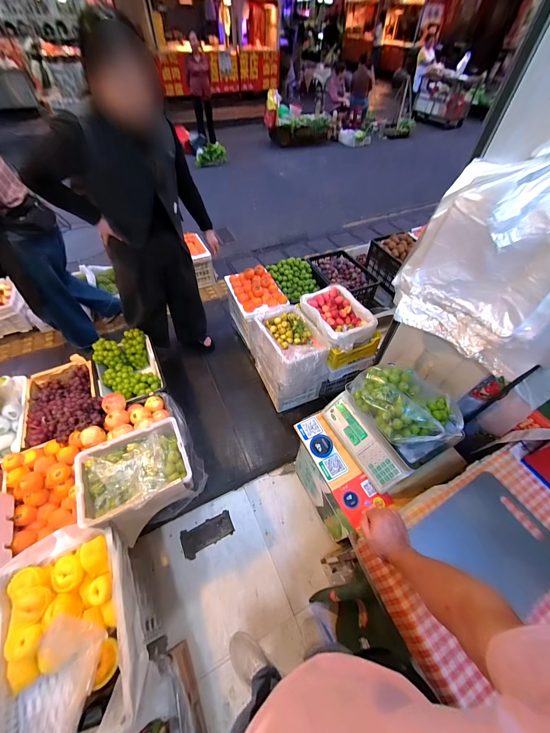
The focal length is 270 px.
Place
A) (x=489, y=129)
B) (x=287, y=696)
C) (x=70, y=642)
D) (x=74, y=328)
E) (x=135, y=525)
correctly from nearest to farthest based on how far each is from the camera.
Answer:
(x=287, y=696) → (x=489, y=129) → (x=70, y=642) → (x=135, y=525) → (x=74, y=328)

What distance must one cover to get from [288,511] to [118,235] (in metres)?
1.50

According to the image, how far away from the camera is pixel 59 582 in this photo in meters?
0.87

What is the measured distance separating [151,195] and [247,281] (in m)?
0.71

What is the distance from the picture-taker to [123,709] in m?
0.72

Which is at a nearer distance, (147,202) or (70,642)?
(70,642)

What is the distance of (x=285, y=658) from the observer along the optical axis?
1.09 m

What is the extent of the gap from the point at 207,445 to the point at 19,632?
89.8 centimetres

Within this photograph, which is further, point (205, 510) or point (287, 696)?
point (205, 510)

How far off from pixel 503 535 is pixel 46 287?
2203 millimetres

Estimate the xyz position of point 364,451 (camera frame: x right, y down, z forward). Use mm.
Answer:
(292, 278, 887)

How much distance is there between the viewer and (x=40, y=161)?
3.070 feet

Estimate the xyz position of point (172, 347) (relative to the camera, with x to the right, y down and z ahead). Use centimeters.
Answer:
(-68.5, -13.0, 182.4)

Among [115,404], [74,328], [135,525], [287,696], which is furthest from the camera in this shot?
[74,328]

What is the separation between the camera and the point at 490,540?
2.459 feet

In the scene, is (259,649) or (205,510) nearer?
(259,649)

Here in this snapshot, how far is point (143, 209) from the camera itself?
112.3 centimetres

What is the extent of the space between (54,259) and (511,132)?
76.36 inches

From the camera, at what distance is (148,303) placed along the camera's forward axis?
155.4 centimetres

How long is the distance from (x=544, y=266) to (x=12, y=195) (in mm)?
1983

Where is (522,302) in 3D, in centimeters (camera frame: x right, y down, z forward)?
(52.2, -13.5, 57.5)

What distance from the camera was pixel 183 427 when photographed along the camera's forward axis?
4.523 feet

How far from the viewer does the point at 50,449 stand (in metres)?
1.20
